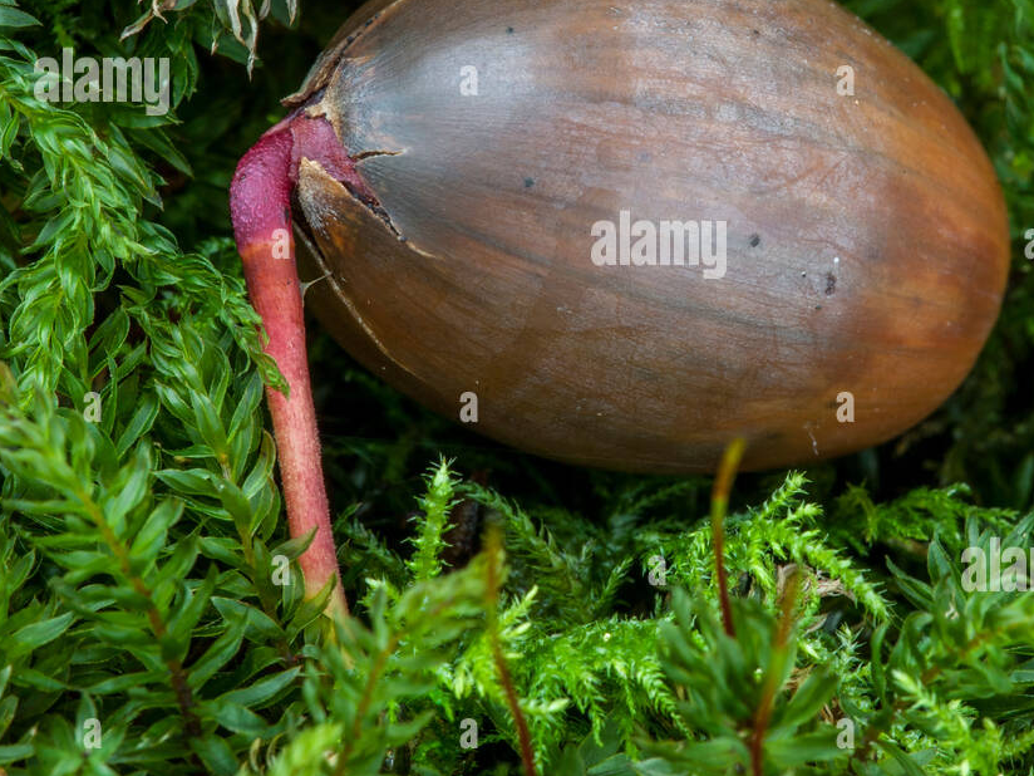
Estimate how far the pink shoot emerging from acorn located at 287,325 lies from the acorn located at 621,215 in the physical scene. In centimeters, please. Best guess: 1.3 centimetres.
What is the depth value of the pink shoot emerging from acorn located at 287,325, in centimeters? Looks like 7.0 centimetres.
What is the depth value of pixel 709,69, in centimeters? 7.0 centimetres, roughly.
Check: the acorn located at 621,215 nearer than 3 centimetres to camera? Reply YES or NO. NO
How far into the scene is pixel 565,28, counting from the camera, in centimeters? About 6.9 centimetres.
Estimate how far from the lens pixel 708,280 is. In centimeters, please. Maybe 6.9 centimetres.
